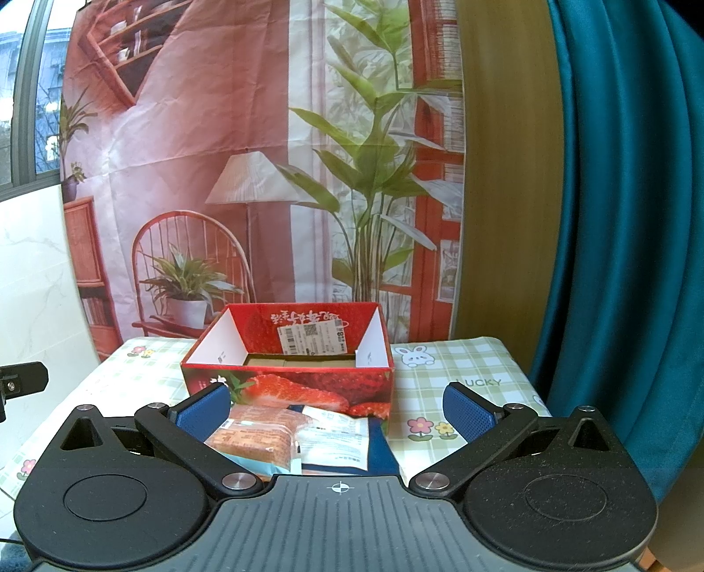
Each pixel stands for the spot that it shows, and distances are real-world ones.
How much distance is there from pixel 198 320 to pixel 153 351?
7.86 inches

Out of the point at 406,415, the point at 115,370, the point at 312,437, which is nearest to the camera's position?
the point at 312,437

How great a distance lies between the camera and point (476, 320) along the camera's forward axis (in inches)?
30.68

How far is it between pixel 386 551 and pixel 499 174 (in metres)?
0.770

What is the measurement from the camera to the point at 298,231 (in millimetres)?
759

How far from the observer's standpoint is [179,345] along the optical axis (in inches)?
30.09

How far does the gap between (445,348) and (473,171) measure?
0.406 m

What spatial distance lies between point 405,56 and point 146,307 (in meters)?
1.006

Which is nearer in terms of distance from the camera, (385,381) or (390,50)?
(385,381)

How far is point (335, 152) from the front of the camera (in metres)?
0.674

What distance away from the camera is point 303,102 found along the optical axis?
2.083ft

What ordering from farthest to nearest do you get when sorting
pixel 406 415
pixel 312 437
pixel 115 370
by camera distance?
pixel 115 370 → pixel 406 415 → pixel 312 437

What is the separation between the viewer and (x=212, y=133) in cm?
69.0

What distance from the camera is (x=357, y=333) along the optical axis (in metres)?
0.657

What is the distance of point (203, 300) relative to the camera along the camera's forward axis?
0.876 meters

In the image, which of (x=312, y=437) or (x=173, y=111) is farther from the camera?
(x=173, y=111)

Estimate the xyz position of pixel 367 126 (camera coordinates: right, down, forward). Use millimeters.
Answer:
(68, -394, 640)

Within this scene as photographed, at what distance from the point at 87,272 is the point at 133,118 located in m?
0.558

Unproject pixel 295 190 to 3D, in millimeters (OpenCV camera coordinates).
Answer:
(-92, -269, 721)

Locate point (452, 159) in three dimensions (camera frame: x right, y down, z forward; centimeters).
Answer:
(25.4, -32.3, 63.9)

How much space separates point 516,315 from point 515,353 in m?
0.118

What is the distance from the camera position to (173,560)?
0.112 feet

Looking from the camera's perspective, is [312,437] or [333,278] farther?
[333,278]
